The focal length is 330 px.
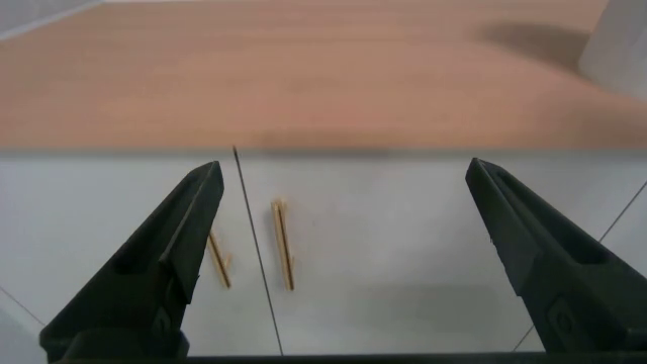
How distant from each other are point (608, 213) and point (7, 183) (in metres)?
0.625

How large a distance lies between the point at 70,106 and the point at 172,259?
0.306m

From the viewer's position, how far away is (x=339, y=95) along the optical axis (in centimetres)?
31.1

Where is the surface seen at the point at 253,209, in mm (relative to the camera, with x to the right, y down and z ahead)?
(-74, 26, 349)

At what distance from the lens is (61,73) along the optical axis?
1.216 ft

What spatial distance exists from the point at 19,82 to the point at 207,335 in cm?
44.4

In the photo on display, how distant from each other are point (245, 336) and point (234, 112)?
429 millimetres

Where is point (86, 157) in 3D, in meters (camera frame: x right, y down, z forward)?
(-0.219, -0.025, 0.300)

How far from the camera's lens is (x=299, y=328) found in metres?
0.540

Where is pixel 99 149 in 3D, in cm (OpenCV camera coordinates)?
(-19.7, -3.1, 28.6)

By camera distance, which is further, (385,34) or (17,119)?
(385,34)

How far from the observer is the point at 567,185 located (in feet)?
1.054

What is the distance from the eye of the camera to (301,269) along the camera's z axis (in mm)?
422

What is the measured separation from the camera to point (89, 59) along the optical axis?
40.9 cm

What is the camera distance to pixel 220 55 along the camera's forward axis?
1.366ft

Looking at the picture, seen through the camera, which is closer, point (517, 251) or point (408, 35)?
point (517, 251)

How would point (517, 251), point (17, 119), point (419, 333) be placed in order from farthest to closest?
point (419, 333) > point (17, 119) > point (517, 251)

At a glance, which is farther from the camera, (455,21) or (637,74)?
(455,21)

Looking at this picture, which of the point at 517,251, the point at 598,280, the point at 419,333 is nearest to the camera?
the point at 598,280

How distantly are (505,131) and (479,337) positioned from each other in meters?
0.437

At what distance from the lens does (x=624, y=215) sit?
0.352 metres

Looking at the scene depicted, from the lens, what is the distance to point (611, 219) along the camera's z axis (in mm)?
356

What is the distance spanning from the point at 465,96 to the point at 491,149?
0.058m
